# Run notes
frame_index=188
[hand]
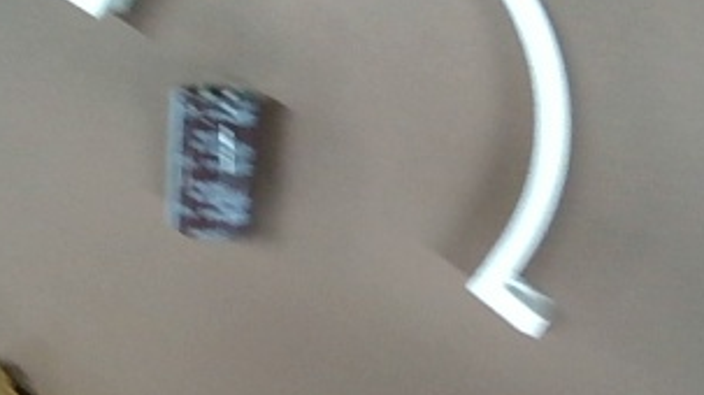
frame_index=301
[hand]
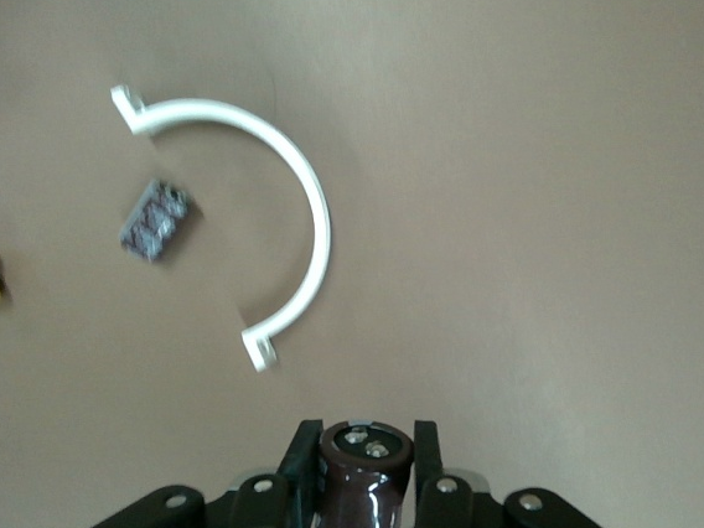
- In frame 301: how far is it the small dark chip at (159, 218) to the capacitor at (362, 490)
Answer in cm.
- Measured point to point, the small dark chip at (159, 218) and the capacitor at (362, 490) are 24.6 centimeters apart.
